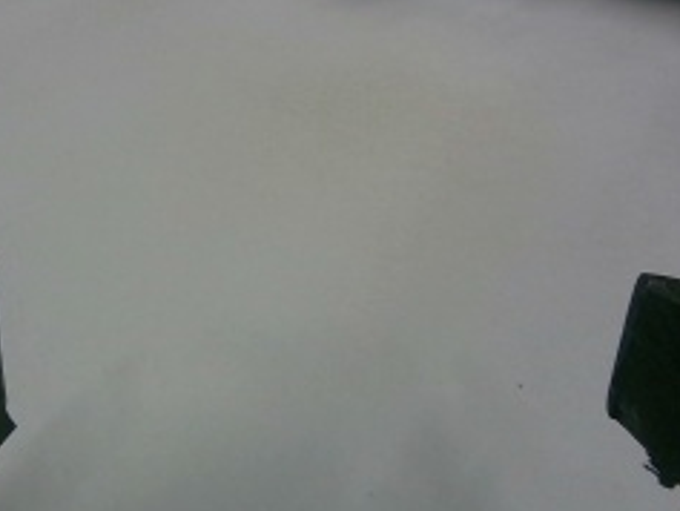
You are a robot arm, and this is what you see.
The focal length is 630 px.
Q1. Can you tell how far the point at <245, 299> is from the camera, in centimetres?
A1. 20.5 centimetres

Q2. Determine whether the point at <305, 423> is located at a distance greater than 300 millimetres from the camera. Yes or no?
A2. no

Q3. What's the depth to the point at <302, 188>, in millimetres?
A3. 254 millimetres

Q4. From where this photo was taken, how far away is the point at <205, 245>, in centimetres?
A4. 22.2 centimetres

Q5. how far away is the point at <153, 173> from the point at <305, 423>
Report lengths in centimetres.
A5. 13.2 centimetres

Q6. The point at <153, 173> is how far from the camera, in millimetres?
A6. 252 millimetres

